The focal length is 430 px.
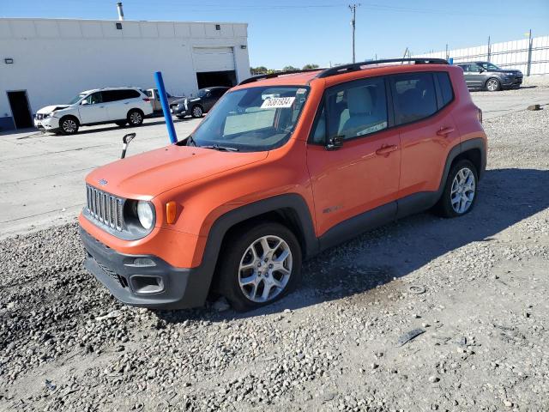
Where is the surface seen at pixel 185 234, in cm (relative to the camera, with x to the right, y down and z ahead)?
(-59, 19, 286)

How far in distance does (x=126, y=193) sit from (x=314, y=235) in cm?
149

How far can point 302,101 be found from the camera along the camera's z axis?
356cm

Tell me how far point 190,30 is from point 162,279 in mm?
32144

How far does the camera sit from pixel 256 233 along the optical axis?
3164 mm

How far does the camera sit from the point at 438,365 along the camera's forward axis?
2.56 m

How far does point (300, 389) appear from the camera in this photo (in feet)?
8.07

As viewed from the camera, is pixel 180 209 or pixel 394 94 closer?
pixel 180 209

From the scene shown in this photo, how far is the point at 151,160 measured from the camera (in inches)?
144

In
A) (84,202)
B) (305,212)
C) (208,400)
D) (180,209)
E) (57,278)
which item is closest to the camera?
(208,400)

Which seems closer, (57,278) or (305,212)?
(305,212)

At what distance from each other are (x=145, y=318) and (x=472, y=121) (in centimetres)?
403

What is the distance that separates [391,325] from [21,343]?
268 centimetres

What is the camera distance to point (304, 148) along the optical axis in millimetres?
3395

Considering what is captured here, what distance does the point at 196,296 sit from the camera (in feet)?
9.83

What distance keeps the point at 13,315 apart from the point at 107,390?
1.45 m

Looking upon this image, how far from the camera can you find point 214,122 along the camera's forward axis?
4.26 metres

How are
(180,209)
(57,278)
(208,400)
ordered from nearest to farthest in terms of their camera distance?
(208,400)
(180,209)
(57,278)

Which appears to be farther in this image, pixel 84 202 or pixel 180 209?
pixel 84 202

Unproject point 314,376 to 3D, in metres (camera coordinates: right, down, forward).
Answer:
(0.24, 1.02, 2.56)

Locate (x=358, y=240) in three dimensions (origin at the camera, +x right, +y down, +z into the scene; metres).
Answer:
(0.89, 0.37, 4.48)

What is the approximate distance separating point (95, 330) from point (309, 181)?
6.50ft

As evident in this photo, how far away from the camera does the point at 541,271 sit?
3.56 m
